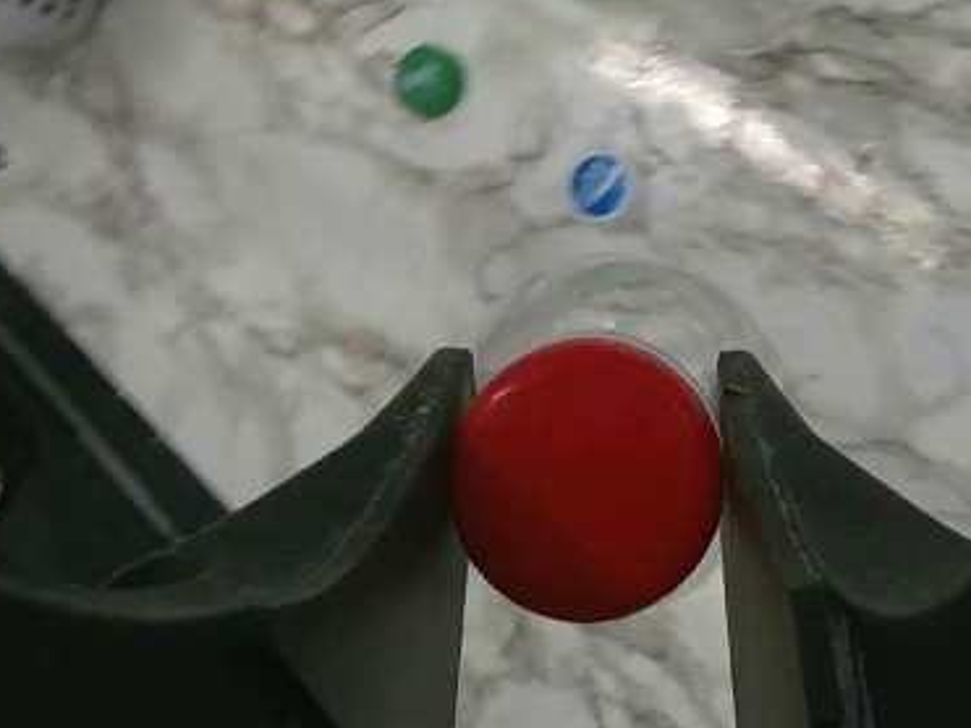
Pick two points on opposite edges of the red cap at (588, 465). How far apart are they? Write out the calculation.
True span ≈ 3.2 cm
Endpoints: (588, 341), (588, 621)
Span in pixels = 621 - 341 = 280 px
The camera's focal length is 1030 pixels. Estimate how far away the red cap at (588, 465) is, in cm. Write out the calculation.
Depth = focal length · true span / span in pixels = 1030 · 3.2 / 280 = 11.8 cm
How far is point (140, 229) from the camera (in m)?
0.499
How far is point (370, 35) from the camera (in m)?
0.466
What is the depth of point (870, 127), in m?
0.376
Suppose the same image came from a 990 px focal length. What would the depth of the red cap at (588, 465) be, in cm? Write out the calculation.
Depth = focal length · true span / span in pixels = 990 · 3.2 / 280 = 11.3 cm
